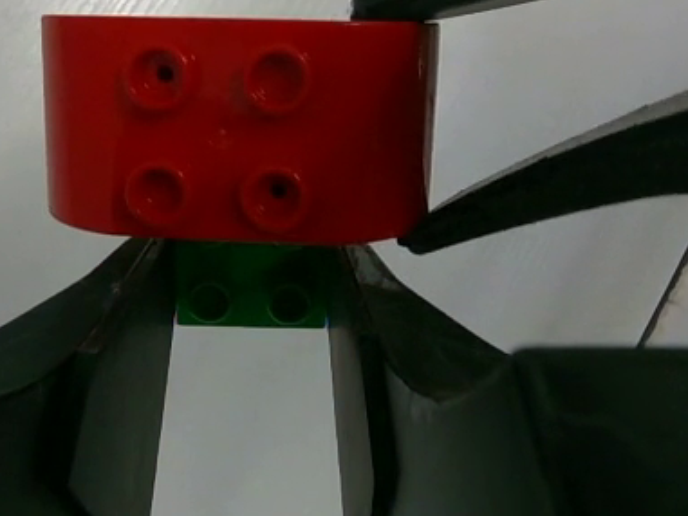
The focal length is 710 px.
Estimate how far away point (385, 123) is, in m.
0.099
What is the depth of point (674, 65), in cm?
41.7
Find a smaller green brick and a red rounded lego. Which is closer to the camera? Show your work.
Smaller green brick: at (230, 285), depth ≈ 13.5 cm
Red rounded lego: at (197, 129), depth ≈ 9.6 cm
Compare the depths: 9.6 < 13.5
Closer to the camera: red rounded lego
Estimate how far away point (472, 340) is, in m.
0.085
